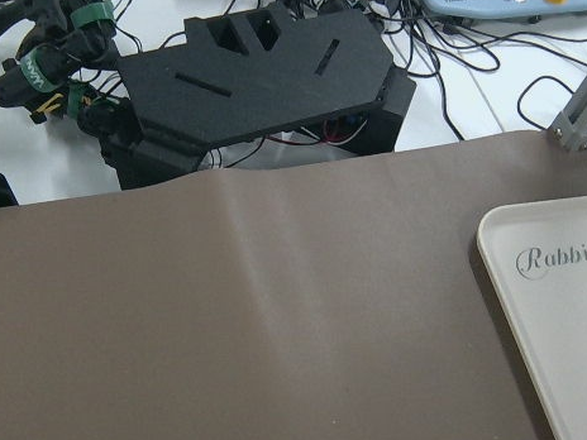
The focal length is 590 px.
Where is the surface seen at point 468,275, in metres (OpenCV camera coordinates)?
(0.136, 0.043, 0.458)

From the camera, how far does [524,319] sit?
0.438 m

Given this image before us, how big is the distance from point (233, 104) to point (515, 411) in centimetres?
32.4

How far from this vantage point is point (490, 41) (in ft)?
2.561

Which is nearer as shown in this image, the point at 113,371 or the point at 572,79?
the point at 113,371

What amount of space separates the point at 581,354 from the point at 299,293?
0.210 metres

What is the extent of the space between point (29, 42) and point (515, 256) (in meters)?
0.504

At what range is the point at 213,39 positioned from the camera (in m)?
0.546

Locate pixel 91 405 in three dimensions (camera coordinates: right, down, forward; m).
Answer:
(-0.130, 0.120, 0.376)

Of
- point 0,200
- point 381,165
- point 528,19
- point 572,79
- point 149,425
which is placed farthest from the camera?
point 528,19

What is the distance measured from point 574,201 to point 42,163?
50.7cm

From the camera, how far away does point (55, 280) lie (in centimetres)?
42.1

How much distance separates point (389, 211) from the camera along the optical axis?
483 mm

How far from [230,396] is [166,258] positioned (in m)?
0.115

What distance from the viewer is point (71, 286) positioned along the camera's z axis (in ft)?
1.378

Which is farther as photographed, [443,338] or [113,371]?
[443,338]

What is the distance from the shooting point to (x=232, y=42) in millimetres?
563

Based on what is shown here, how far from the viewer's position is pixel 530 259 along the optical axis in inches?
18.43

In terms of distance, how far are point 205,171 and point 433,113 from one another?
0.340 m

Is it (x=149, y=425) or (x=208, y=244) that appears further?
(x=208, y=244)

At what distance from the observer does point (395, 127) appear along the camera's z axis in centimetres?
55.6

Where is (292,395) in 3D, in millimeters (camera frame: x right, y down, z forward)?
(0, 118, 392)

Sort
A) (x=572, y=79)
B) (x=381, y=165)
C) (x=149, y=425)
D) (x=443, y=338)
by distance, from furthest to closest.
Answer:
(x=572, y=79)
(x=381, y=165)
(x=443, y=338)
(x=149, y=425)
